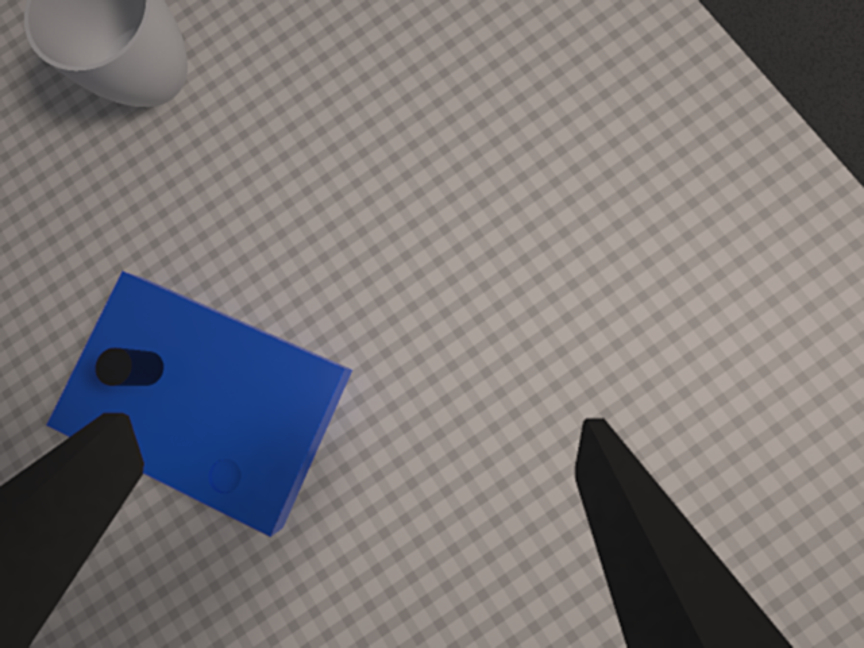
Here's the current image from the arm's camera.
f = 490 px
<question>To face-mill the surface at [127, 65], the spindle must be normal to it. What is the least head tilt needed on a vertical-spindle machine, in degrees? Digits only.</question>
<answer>89</answer>
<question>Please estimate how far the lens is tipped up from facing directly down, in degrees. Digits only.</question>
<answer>9</answer>
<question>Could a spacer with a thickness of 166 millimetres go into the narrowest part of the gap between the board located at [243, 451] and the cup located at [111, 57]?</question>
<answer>No.</answer>
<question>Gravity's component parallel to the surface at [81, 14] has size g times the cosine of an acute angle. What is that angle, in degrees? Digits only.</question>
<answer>9</answer>
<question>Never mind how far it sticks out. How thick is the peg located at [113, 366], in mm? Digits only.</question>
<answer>16</answer>
